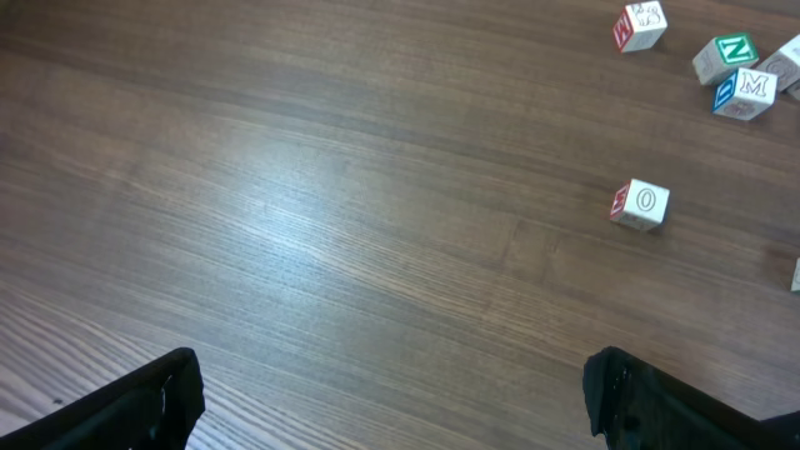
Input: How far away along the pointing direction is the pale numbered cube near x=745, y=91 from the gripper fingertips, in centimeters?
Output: 28.7 cm
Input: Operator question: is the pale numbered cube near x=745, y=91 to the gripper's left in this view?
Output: no
